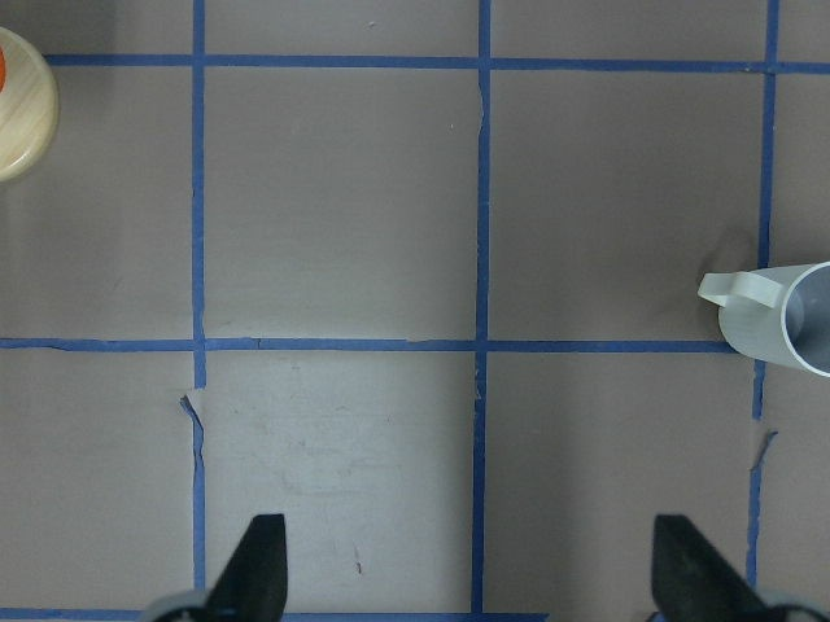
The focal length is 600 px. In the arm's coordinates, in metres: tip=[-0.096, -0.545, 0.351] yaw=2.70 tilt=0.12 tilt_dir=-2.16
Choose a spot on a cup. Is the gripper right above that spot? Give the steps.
Cup: at (773, 318)
Where the gripper would land: (429, 384)
Error right in the image ≈ 0.243 m
Error up in the image ≈ 0.051 m
Image right, in the arm's axes = (cos(yaw), sin(yaw)) = (cos(2.70), sin(2.70)) = (-0.904, 0.427)
Image up, in the arm's axes = (-sin(yaw), cos(yaw)) = (-0.427, -0.904)
Move = error right · image right + error up · image up = 0.243 · (-0.904, 0.427) + 0.051 · (-0.427, -0.904) = (-0.241, 0.058) m
Goal = tip + move = (-0.096, -0.545) + (-0.241, 0.058) = (-0.337, -0.487) m
Length of the move = √((-0.241)² + 0.058²) = 0.248 m
Lined up (within 0.02 m)? 0.248 ≥ 0.02, so no
